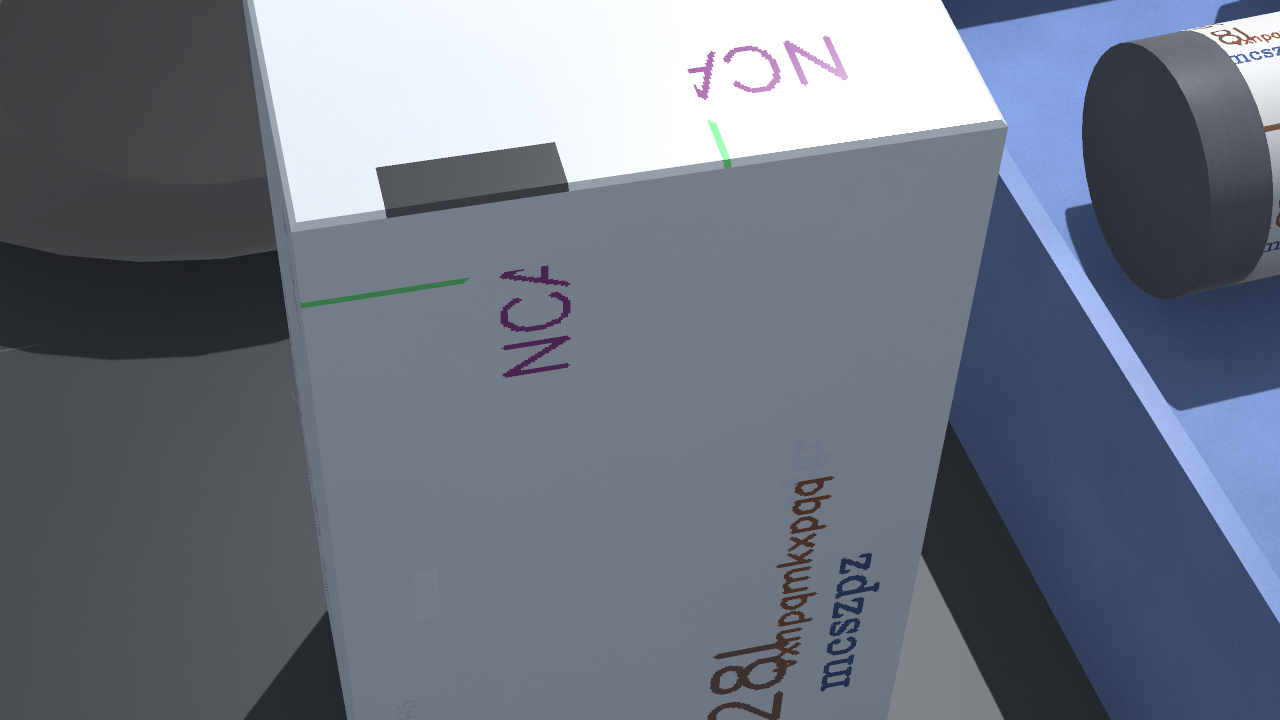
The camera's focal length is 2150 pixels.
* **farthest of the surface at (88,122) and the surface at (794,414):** The surface at (88,122).
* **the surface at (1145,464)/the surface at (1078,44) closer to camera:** The surface at (1145,464).
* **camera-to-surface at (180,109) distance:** 21.1 inches.
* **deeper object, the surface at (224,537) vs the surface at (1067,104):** The surface at (1067,104).
